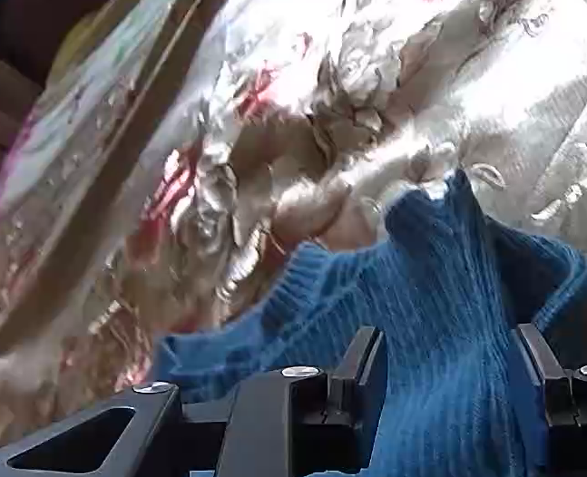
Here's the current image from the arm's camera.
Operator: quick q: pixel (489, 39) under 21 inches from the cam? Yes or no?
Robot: yes
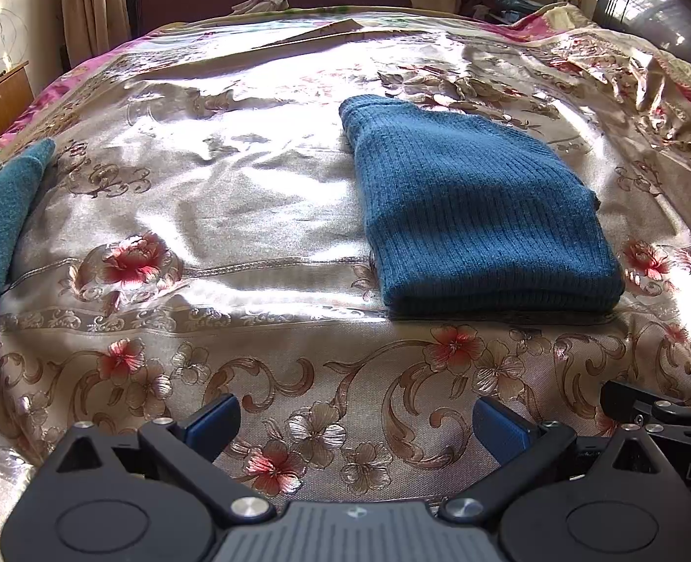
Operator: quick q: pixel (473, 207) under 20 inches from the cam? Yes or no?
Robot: yes
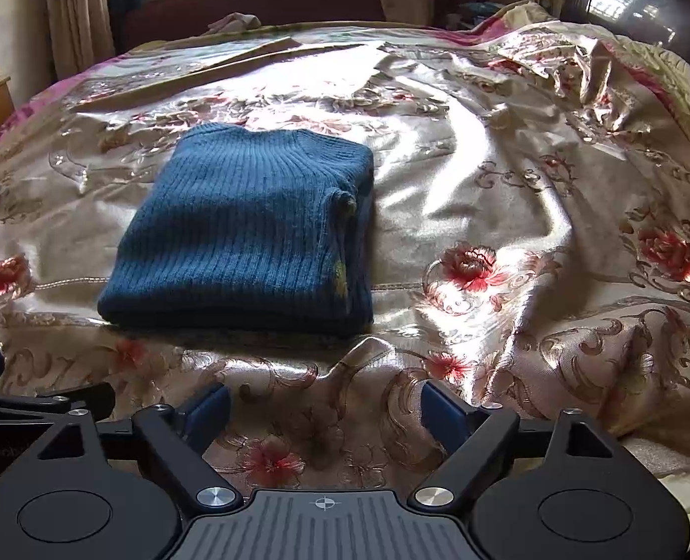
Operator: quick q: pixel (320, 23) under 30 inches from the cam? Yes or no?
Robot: no
